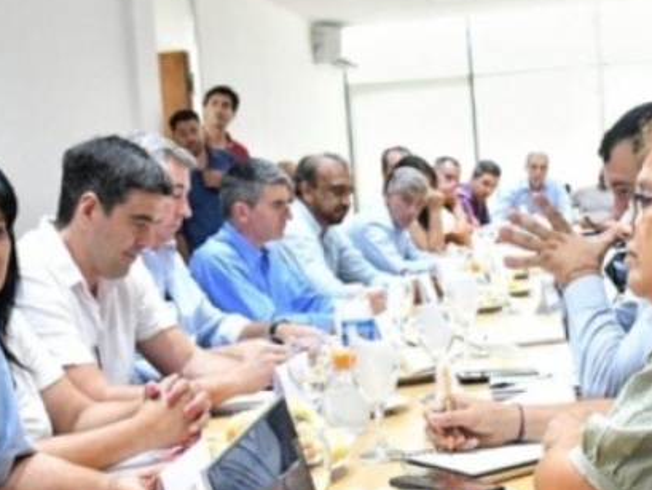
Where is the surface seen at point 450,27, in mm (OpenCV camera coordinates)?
(1547, -2696, 16301)

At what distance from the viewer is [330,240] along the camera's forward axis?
6918mm

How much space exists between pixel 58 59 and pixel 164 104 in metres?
2.70

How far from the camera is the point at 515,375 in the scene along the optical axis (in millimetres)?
3110

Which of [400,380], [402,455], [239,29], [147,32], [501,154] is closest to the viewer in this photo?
[402,455]

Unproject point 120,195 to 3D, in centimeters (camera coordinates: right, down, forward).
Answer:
(-52, -12, 326)

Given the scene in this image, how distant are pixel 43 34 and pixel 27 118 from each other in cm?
58

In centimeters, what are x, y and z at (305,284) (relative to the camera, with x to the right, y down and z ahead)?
(-9, 18, 569)

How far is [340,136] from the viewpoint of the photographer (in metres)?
16.1

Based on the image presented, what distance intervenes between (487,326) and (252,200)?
1.26 metres

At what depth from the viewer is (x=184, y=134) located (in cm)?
819

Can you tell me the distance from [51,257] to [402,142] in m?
13.5

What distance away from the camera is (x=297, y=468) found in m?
1.40

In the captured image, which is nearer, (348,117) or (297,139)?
(297,139)

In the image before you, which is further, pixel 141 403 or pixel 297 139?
pixel 297 139

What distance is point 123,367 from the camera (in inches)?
139

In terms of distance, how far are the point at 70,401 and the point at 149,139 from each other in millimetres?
1931

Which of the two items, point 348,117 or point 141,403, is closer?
point 141,403

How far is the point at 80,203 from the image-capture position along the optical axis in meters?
3.29

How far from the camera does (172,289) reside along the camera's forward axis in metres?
4.50

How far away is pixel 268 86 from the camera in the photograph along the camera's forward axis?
12155mm

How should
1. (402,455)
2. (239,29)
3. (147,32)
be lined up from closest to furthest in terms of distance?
(402,455) < (147,32) < (239,29)

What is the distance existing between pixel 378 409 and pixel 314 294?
305cm
